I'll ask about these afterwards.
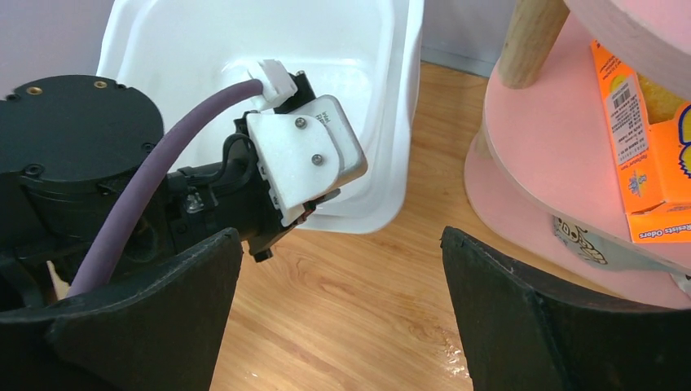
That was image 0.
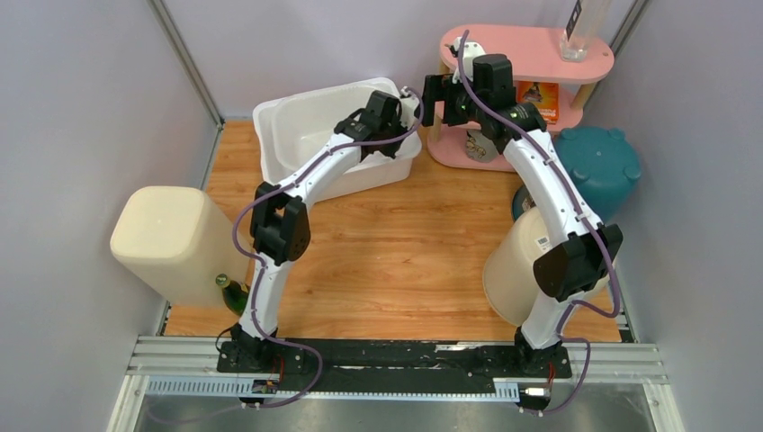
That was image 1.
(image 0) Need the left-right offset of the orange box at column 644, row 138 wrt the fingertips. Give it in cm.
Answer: right: 18.6 centimeters
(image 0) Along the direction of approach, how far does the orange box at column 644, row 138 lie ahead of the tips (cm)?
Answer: 7.6 centimeters
